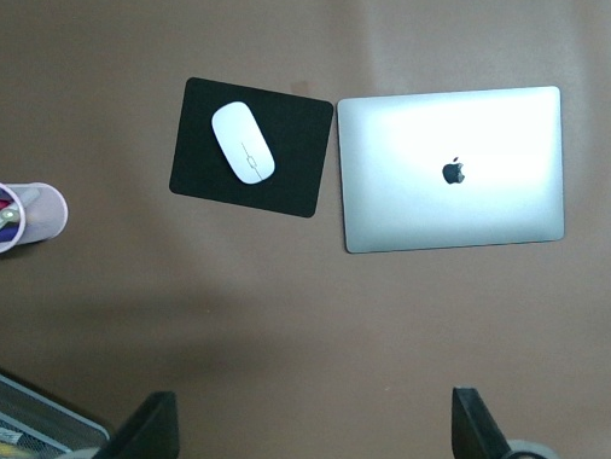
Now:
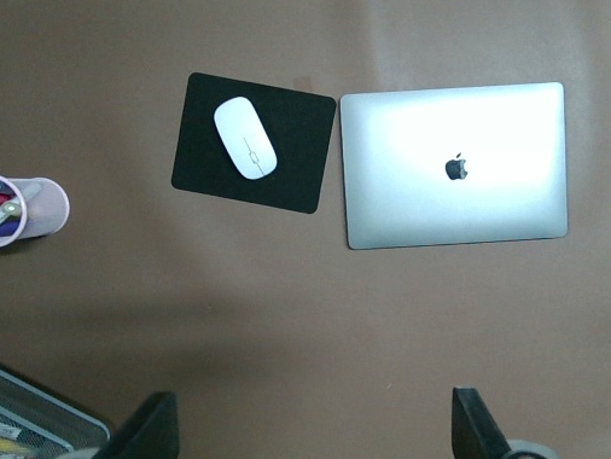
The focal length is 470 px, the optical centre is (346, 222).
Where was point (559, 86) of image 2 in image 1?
[556, 90]
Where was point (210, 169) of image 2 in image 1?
[208, 174]
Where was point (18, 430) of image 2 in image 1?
[18, 435]
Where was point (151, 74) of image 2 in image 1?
[148, 79]
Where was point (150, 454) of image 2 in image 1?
on the gripper
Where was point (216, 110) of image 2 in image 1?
[214, 115]
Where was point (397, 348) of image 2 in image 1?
[395, 351]
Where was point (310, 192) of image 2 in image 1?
[308, 196]
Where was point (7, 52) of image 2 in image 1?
[4, 57]
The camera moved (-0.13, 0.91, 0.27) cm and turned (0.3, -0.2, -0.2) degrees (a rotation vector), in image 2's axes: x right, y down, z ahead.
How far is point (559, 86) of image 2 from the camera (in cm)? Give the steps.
In image 1: (556, 90)
Lens distortion: small
Without the rotation = (556, 90) rotated by (-0.3, 0.2, 0.2) degrees = (558, 93)
Disparity in y = 93 - 86 = 7 px, too small to triangulate
Estimated depth ≈ 63.1 cm
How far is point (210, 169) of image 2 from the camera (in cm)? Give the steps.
In image 1: (208, 174)
Lens distortion: small
Without the rotation = (208, 174) rotated by (-0.3, 0.2, 0.2) degrees = (210, 176)
Disparity in y = 176 - 169 = 7 px, too small to triangulate
Estimated depth ≈ 64.9 cm
